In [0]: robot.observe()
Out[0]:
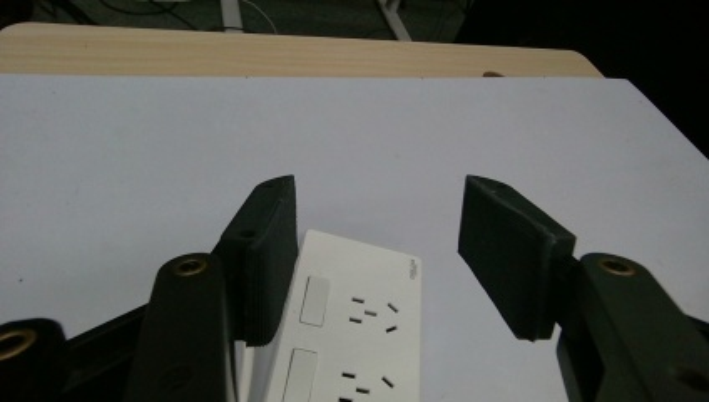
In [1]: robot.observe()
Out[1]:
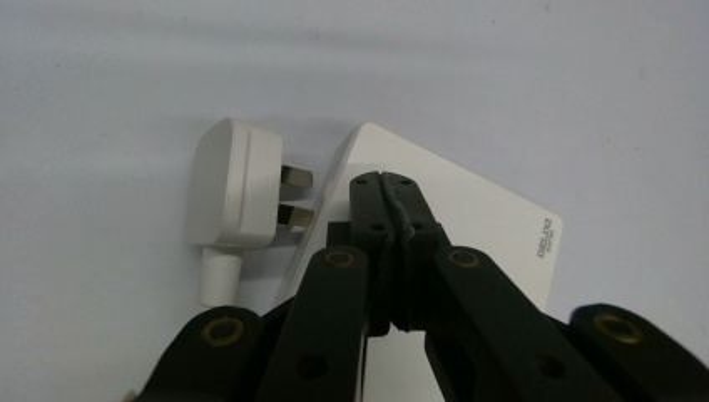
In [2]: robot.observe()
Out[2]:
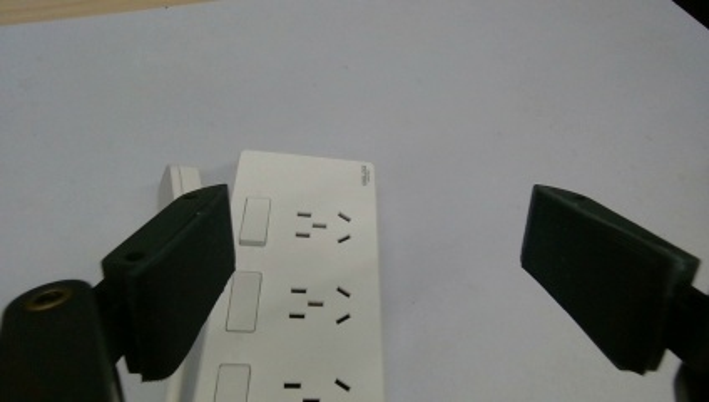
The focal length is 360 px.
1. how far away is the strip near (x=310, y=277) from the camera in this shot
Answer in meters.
0.191 m
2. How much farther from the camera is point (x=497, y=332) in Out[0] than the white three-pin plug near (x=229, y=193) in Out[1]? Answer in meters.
0.175 m
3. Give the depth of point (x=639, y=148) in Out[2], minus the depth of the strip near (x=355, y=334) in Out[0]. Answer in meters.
0.108 m
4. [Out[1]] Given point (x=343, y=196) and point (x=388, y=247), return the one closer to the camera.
point (x=388, y=247)
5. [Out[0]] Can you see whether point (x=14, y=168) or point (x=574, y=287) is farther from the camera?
point (x=14, y=168)
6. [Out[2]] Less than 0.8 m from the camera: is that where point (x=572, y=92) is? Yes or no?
yes
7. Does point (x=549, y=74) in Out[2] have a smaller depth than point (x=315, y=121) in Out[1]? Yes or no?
no
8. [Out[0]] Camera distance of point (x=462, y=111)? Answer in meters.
0.407 m
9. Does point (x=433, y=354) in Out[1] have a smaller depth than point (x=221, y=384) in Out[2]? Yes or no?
yes
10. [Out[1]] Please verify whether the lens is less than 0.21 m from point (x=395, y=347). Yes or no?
yes
